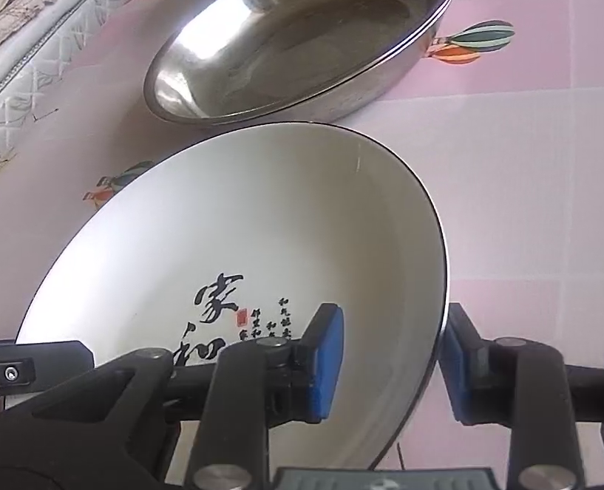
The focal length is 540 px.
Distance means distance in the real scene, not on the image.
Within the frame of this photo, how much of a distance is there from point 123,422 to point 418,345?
82 mm

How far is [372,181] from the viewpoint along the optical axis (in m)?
0.176

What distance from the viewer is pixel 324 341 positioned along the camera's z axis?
0.363 ft

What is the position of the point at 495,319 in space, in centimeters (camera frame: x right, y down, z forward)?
(6.2, 2.5, 17.2)

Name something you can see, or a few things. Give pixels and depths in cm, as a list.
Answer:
- mattress [30,48]: 75.8 cm
- wide steel dish [304,33]: 34.9 cm

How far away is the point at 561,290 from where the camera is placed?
16.7 cm

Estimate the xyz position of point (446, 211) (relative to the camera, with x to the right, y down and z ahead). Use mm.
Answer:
(57, -13, 212)

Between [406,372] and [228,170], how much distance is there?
0.117 m

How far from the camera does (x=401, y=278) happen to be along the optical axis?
155 mm

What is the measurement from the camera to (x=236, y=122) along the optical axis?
25.0cm

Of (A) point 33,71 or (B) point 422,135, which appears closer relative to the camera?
(B) point 422,135

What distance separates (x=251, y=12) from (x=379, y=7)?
9.6 centimetres

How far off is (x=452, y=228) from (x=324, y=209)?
51 millimetres

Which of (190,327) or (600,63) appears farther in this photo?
(600,63)

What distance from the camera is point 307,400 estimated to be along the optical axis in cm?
9.6

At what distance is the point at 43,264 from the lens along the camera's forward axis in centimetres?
31.3

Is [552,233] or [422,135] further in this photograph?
[422,135]

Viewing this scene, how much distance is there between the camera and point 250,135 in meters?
0.211
